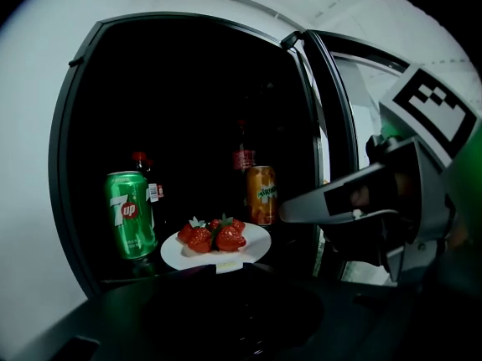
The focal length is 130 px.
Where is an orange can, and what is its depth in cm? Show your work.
Position in the image: (260, 194)
Endpoints: (246, 195), (277, 195)
Span in the image = 277 - 246 = 31 px
Physical span ≈ 5.9 cm
Distance from the camera = focal length × physical span / span in the image = 130 × 5.9 / 31 = 24.7 cm
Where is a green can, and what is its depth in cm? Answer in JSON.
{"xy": [130, 214], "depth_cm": 13.6}
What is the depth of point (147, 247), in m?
0.155
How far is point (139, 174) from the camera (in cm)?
15.2
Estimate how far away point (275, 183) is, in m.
0.235
